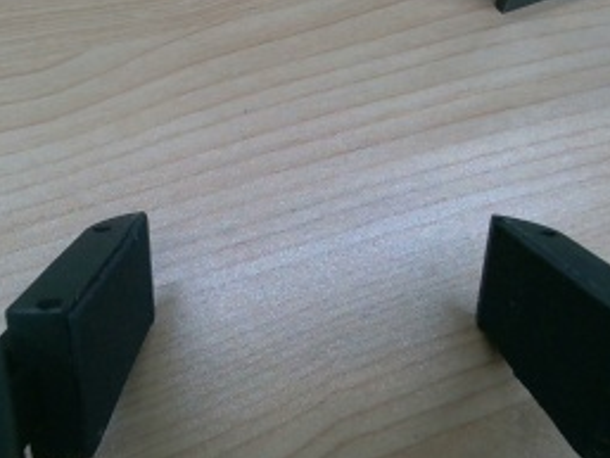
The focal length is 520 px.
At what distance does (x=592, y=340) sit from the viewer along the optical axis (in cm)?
7.0

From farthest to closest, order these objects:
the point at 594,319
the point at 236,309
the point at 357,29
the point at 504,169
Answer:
the point at 357,29, the point at 504,169, the point at 236,309, the point at 594,319

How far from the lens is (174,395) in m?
0.100

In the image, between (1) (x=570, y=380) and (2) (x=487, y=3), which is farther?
(2) (x=487, y=3)

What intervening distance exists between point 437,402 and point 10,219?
0.333ft

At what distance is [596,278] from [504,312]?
1.8 centimetres

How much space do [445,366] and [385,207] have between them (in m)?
0.038

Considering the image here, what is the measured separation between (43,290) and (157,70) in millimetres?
91

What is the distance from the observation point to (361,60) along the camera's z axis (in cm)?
14.5

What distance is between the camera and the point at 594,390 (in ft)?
0.231

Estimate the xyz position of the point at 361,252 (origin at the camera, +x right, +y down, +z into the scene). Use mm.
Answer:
(13, 5, 117)

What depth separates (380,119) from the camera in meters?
0.136

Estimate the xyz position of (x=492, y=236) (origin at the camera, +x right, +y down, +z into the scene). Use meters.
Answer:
(0.032, 0.001, 0.091)

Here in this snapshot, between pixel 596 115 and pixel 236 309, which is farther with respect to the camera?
pixel 596 115

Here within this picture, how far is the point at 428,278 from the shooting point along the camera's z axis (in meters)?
0.116

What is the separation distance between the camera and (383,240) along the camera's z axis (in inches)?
4.70

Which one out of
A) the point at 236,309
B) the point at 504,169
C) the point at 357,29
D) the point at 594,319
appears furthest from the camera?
the point at 357,29

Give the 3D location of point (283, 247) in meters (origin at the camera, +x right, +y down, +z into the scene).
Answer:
(-0.005, 0.004, 0.117)

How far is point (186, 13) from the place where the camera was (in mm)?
150

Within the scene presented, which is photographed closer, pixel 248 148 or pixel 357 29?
pixel 248 148

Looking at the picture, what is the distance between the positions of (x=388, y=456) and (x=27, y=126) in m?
0.115

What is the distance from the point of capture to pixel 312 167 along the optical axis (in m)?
0.127

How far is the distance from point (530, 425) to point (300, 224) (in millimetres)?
62
